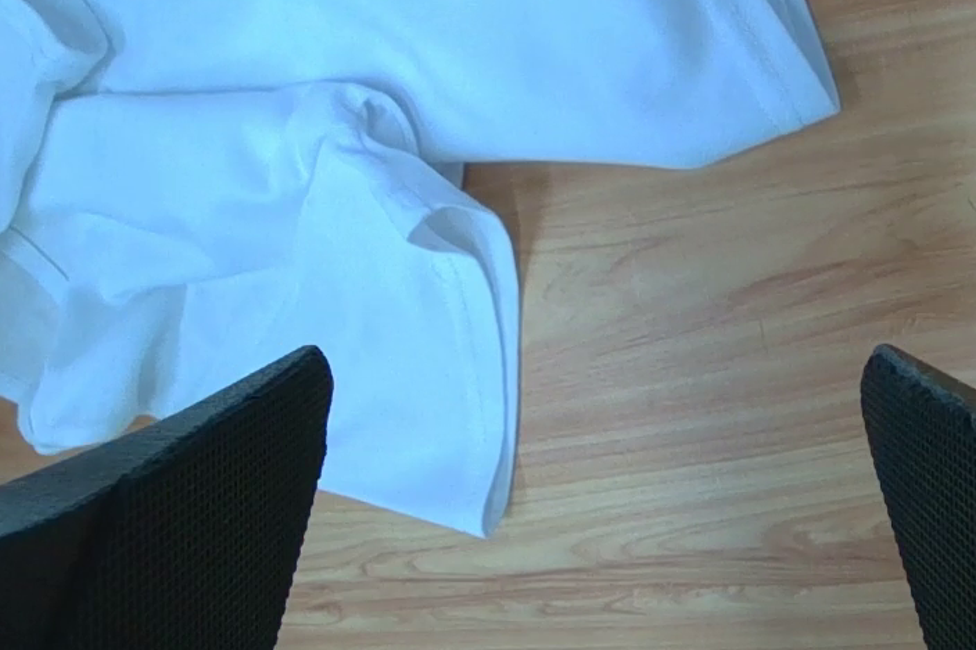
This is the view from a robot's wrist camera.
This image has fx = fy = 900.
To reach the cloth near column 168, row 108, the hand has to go left.
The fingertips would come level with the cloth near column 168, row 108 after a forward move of 19 centimetres.
